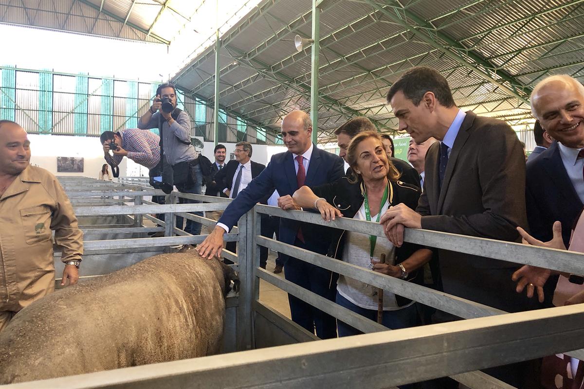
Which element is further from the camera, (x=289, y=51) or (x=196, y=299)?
(x=289, y=51)

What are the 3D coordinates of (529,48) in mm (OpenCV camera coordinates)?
(7364, -4515, 12367)

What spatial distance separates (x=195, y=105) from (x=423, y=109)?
27503mm

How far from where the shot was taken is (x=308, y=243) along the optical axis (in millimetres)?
2791

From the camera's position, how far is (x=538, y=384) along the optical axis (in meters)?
1.66

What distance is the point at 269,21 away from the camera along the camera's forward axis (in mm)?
15578

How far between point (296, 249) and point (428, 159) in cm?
93

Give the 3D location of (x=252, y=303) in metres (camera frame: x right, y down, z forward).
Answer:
(-0.30, 0.82, 3.03)

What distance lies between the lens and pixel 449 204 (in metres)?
1.75

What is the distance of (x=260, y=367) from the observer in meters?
0.53

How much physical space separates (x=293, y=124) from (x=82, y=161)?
2328 centimetres

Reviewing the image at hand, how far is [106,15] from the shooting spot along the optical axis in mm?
23922

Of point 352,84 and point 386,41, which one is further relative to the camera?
point 352,84

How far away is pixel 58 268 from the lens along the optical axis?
13.1 feet

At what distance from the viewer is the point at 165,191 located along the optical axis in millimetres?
4617

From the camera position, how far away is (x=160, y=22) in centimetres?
2267

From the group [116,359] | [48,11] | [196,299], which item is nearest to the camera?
[116,359]

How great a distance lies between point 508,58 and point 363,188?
13.6m

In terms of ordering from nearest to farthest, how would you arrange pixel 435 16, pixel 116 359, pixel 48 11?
pixel 116 359 < pixel 435 16 < pixel 48 11

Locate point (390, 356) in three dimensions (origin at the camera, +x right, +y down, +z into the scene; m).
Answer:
(0.15, 0.24, 0.60)

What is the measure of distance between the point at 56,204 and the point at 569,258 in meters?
2.67

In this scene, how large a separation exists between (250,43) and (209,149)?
8520 mm

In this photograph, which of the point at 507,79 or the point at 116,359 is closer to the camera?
the point at 116,359
